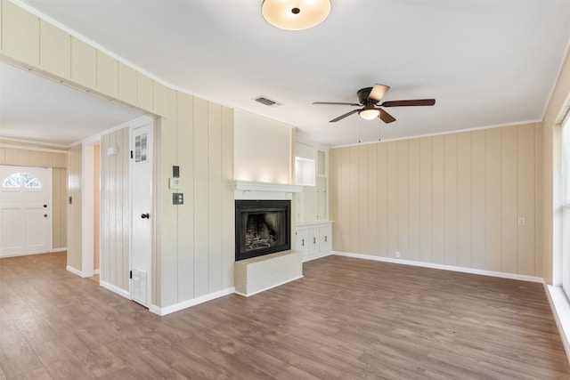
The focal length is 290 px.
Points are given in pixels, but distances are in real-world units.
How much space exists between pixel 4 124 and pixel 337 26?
17.0ft

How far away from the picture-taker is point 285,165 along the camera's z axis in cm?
519

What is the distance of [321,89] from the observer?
11.5ft

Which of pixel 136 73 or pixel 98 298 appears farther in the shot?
pixel 98 298

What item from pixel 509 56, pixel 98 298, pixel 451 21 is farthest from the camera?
pixel 98 298

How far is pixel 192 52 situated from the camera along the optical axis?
2635 mm

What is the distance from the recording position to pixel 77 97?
314cm

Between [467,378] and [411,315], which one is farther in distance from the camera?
[411,315]

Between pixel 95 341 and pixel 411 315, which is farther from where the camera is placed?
pixel 411 315

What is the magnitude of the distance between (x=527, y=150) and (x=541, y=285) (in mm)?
2216

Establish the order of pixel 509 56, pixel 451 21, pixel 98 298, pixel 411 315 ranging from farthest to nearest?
1. pixel 98 298
2. pixel 411 315
3. pixel 509 56
4. pixel 451 21

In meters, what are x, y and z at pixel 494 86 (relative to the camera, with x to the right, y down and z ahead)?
(2.50, -1.23, 3.42)

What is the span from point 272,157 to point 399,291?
2885 millimetres

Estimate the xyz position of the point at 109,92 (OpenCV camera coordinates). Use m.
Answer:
(-1.64, -0.91, 2.68)

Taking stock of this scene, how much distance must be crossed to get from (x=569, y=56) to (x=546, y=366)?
2.66m

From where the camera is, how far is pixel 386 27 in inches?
88.4

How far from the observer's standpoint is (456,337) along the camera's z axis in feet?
9.29

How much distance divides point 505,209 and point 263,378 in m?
5.13

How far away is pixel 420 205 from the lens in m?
5.96

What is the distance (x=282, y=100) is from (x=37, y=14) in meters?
2.54

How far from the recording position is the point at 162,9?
2025 mm

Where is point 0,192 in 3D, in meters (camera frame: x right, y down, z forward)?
(-6.57, 0.06, 6.63)

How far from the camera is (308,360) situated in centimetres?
243
